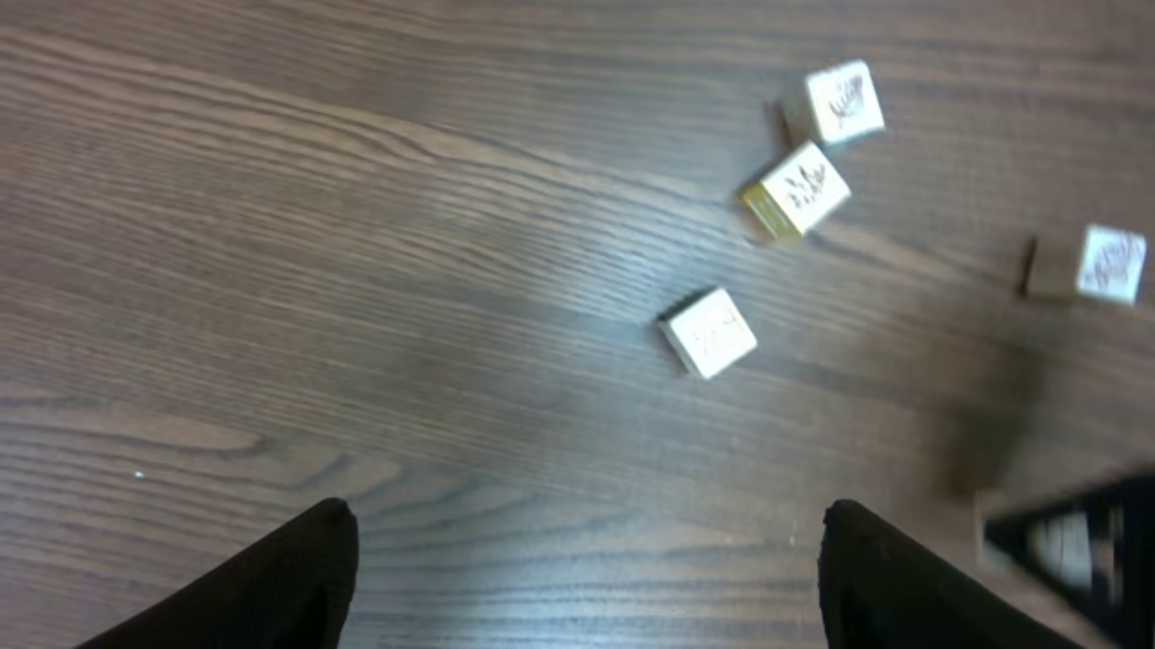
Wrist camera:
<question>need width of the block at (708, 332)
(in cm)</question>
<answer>The block at (708, 332) measures 3.2cm across.</answer>
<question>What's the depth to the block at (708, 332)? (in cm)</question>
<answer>The camera sees the block at (708, 332) at a depth of 26.0cm.</answer>
